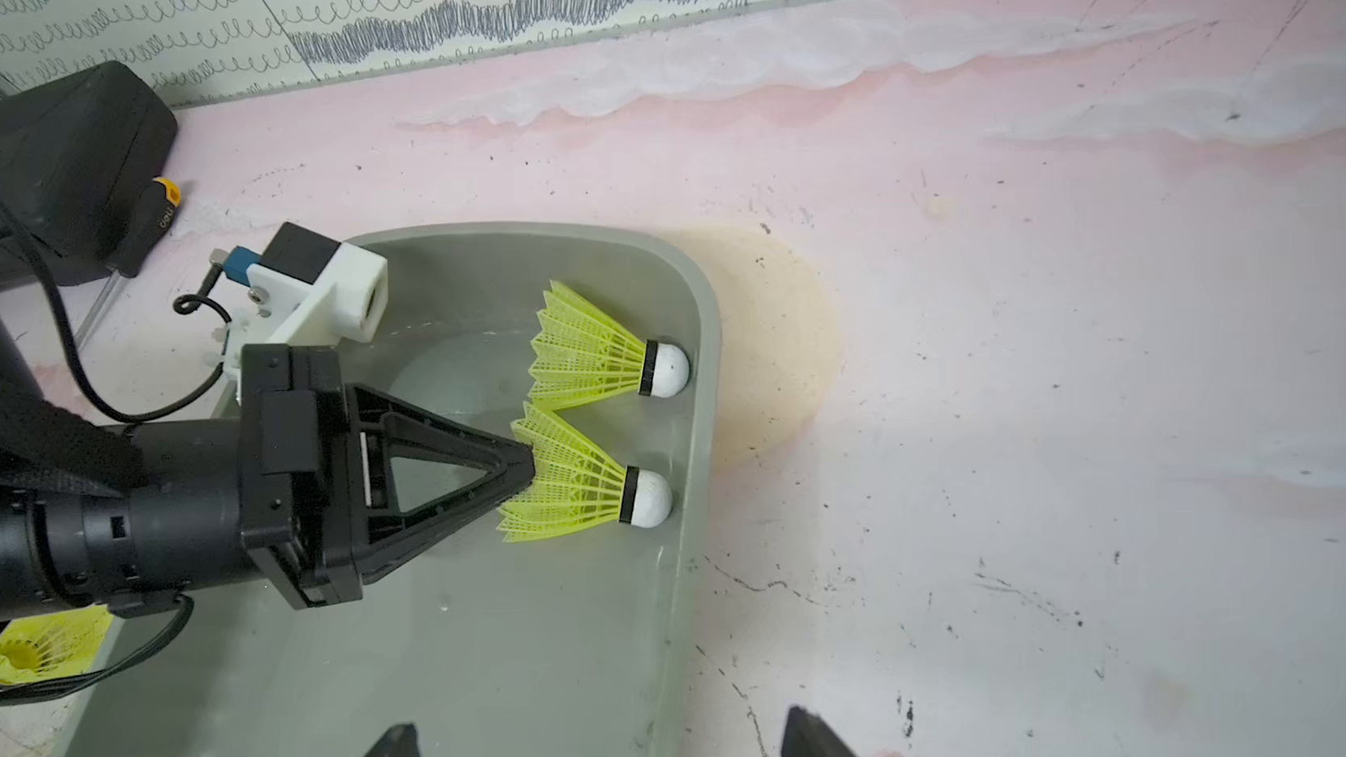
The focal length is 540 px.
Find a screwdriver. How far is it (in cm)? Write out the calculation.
Position in the image: (153, 211)
Opposite edges: (96, 325), (169, 180)
Span in the image = sqrt((169 - 96)^2 + (325 - 180)^2) = 162 px
Physical span ≈ 13.0 cm
Distance = focal length * physical span / span in the image = 540 * 13.0 / 162 = 43.3 cm
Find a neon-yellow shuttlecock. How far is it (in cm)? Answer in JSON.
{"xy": [46, 646], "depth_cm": 31.7}
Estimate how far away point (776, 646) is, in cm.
23.4
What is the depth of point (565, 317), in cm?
26.3
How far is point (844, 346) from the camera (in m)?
0.28
